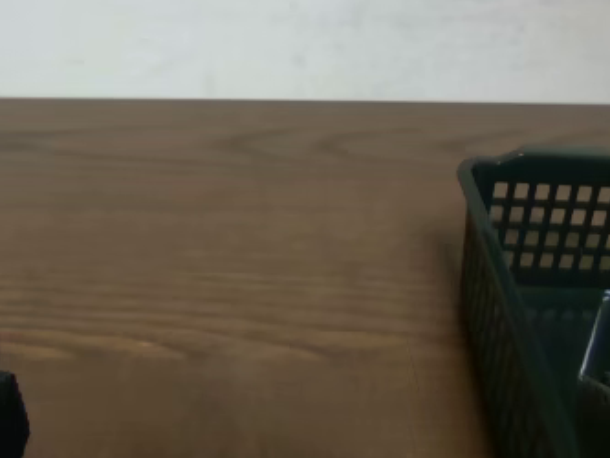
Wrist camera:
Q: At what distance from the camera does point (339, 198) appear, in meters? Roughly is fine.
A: About 0.46 meters.
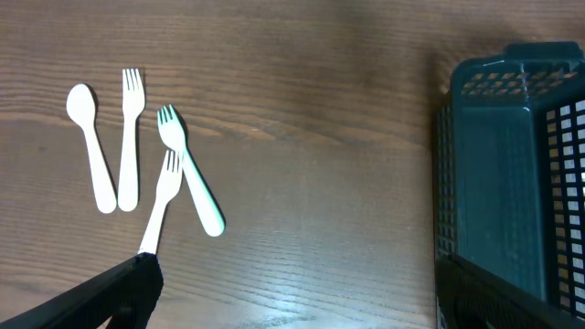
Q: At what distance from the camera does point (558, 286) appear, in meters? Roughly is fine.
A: About 0.27 meters.
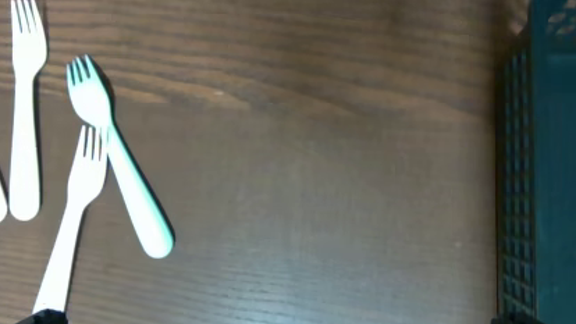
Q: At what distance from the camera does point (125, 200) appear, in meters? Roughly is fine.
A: About 0.32 meters.
